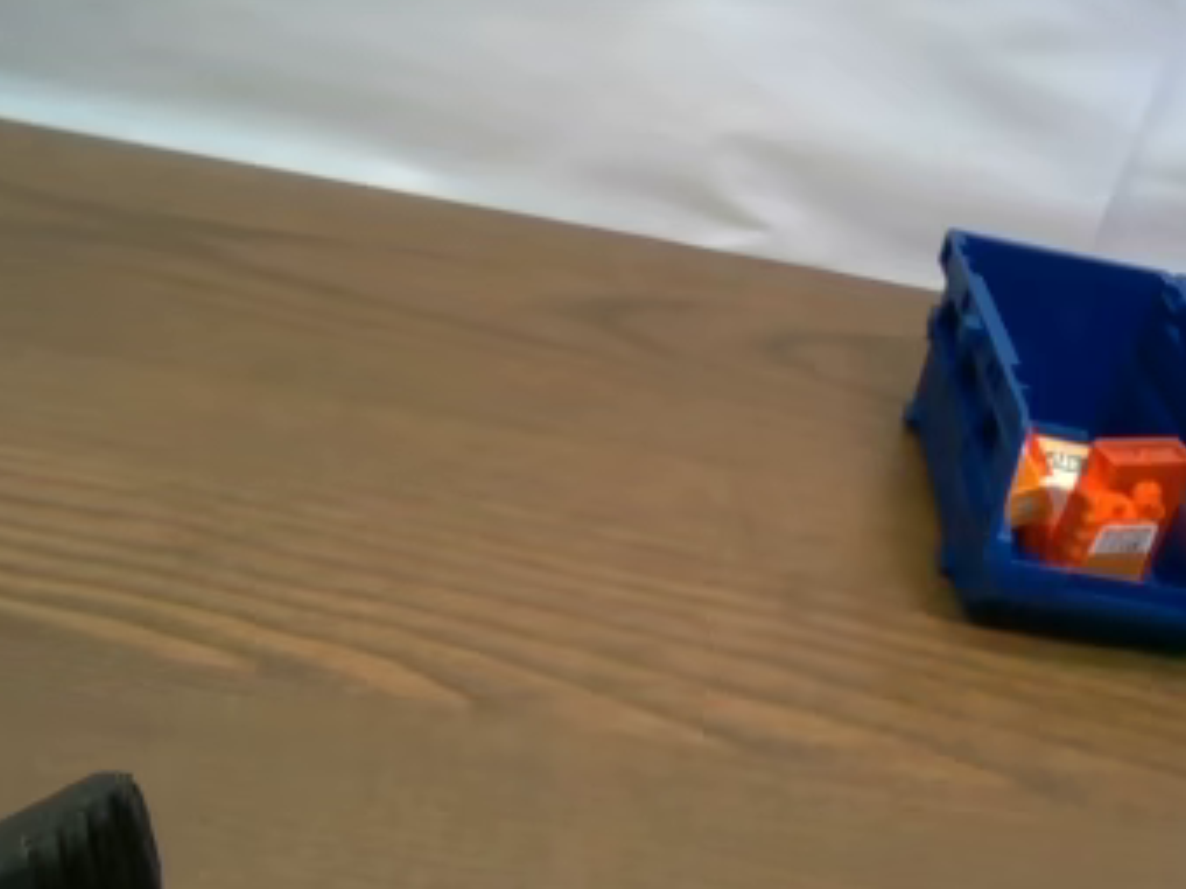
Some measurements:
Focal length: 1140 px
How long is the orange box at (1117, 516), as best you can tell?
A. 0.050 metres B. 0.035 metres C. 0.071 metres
A
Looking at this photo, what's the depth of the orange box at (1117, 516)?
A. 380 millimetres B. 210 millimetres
A
